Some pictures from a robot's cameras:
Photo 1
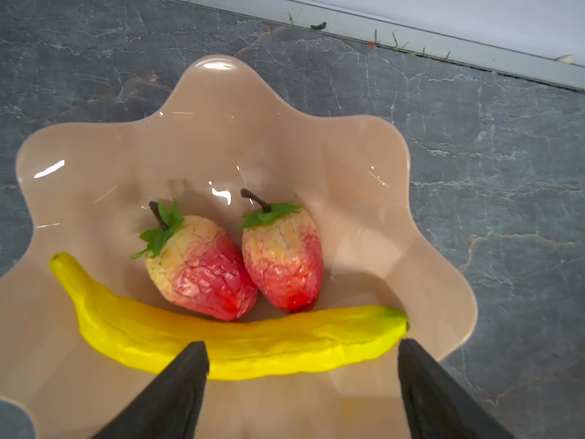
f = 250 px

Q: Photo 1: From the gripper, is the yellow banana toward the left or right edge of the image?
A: Left
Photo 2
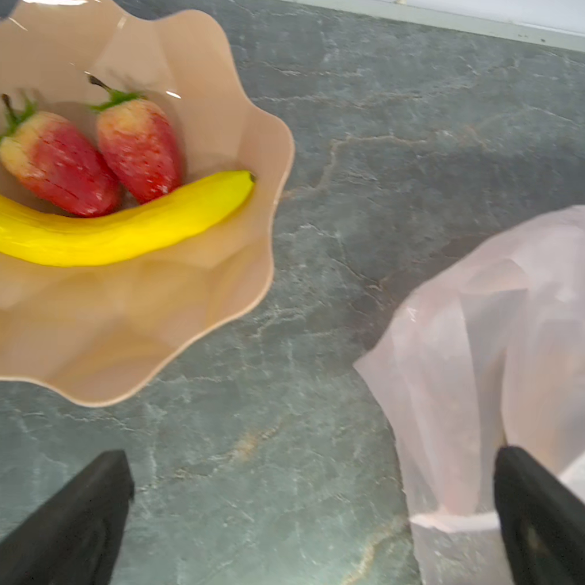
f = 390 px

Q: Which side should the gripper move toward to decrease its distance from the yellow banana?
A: Left
